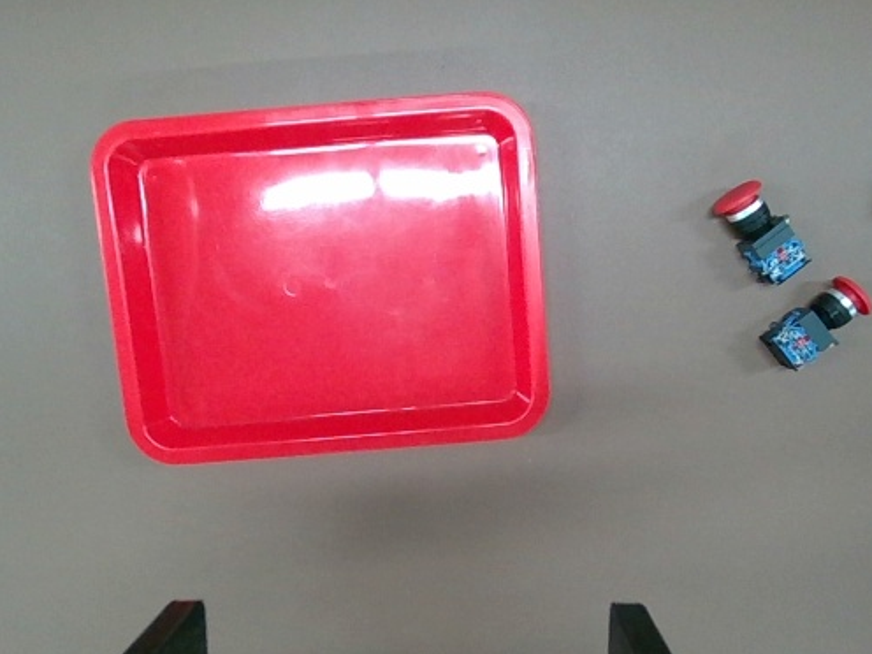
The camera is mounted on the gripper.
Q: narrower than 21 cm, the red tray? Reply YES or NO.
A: NO
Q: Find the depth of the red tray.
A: About 54.5 cm
